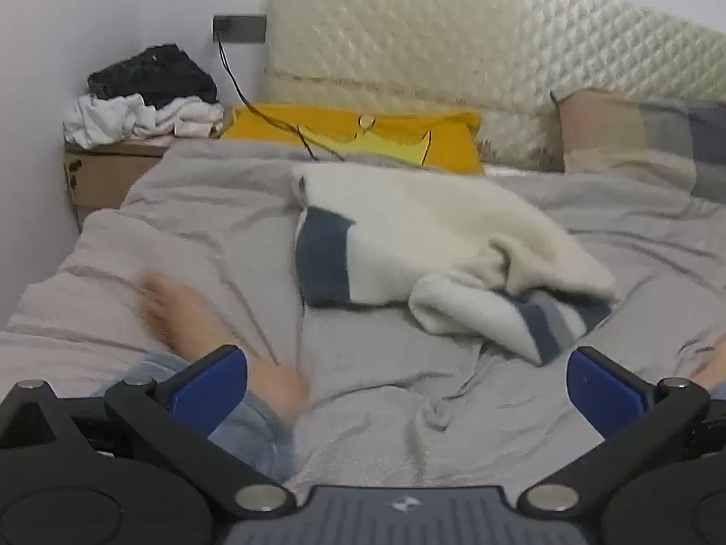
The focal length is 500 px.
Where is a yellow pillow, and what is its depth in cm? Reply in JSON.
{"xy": [440, 141], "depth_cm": 120.3}
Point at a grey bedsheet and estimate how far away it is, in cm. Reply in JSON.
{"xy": [407, 406], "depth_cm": 50.8}
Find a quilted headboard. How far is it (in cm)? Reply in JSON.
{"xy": [381, 36], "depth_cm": 130.9}
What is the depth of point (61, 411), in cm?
7.0
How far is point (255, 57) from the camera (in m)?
1.413
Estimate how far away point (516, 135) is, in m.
1.402
